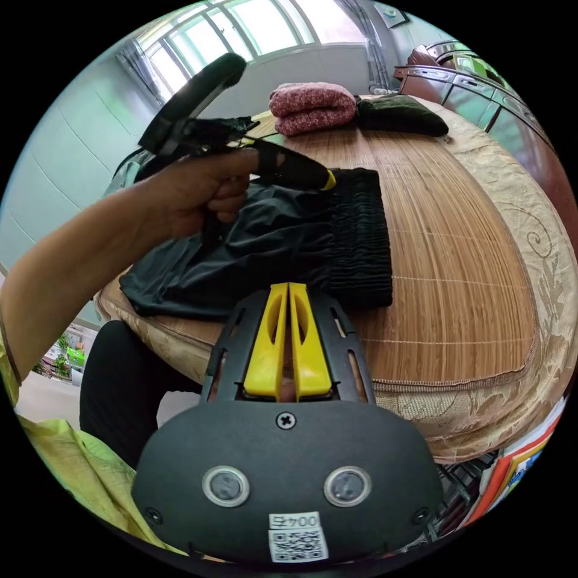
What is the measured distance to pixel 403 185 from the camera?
0.751 feet

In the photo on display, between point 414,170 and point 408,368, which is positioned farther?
point 414,170

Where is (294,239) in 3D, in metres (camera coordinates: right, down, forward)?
(0.005, -0.066, 0.203)

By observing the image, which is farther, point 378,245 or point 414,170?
point 414,170

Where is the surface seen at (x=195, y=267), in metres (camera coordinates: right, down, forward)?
(-0.169, -0.045, 0.267)

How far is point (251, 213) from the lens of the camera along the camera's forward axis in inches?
10.36

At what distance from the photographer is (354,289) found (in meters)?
0.14

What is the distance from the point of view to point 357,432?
40 millimetres

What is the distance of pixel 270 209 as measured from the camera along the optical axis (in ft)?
0.80

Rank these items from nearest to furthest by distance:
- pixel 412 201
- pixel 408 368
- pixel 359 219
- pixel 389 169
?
pixel 408 368 < pixel 359 219 < pixel 412 201 < pixel 389 169

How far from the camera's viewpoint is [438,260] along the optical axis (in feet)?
0.53

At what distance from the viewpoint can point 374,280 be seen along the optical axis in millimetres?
138

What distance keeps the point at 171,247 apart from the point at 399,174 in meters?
0.55

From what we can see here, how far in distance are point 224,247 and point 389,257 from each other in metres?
0.25

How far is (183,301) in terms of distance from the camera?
0.25 meters

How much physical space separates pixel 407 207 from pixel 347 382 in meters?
0.28

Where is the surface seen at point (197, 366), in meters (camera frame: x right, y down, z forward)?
(-0.140, 0.110, 0.214)

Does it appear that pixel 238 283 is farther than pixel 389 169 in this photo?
No

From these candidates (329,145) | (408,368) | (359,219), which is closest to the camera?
(408,368)

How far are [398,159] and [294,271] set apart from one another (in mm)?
388

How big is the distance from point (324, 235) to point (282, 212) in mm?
86

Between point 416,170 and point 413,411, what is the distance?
0.42m

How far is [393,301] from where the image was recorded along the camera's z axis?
0.539 ft
